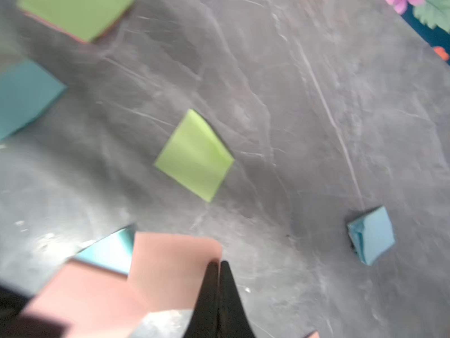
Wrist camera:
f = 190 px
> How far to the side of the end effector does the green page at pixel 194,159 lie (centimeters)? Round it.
Should be 2 centimeters to the left.
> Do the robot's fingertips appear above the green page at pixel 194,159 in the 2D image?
No.
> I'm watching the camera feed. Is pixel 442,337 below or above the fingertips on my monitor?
Pixel 442,337 appears below the fingertips in the shot.
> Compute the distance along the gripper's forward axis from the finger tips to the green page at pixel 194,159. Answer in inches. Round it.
Approx. 5 inches.
